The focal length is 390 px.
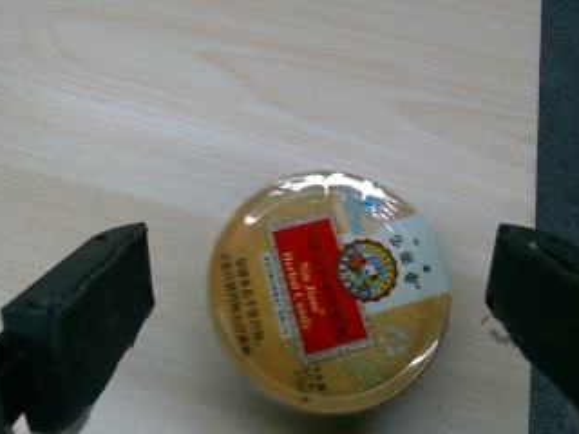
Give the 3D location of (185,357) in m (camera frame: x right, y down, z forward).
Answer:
(-0.034, 0.046, 0.128)

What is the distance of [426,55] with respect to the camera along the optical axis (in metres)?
0.172

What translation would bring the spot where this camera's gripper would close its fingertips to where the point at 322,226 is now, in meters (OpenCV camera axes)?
(0.002, -0.003, 0.007)

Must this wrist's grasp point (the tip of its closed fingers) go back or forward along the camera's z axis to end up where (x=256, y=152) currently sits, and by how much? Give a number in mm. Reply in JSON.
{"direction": "forward", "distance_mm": 41}

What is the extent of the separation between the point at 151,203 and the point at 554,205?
2.901ft

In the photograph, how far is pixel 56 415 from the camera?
6.2 centimetres

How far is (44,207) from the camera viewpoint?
0.472ft

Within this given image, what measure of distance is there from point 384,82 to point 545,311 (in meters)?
0.118

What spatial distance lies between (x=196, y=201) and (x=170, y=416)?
7.2 centimetres

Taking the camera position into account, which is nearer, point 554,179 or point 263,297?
point 263,297

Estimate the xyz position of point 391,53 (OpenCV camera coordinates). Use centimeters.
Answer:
(4.5, -7.2, 17.2)

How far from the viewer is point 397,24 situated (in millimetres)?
177

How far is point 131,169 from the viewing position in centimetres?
15.0

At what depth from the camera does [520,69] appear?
6.71 inches

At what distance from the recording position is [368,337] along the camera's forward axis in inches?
4.27

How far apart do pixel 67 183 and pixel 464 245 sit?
149 millimetres

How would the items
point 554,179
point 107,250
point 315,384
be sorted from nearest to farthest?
point 107,250 < point 315,384 < point 554,179

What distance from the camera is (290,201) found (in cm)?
12.2

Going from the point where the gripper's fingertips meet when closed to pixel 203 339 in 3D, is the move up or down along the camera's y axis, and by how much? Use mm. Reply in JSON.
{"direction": "down", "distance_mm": 34}

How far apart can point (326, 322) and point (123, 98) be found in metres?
0.122

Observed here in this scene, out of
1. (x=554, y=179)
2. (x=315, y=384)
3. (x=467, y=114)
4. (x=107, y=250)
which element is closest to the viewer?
(x=107, y=250)

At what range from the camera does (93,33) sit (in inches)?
6.75

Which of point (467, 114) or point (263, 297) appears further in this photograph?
point (467, 114)

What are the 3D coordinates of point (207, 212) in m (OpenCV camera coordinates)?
(-0.030, -0.002, 0.145)

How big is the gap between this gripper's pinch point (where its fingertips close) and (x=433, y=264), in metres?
0.036

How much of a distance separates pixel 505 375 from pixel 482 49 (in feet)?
0.441
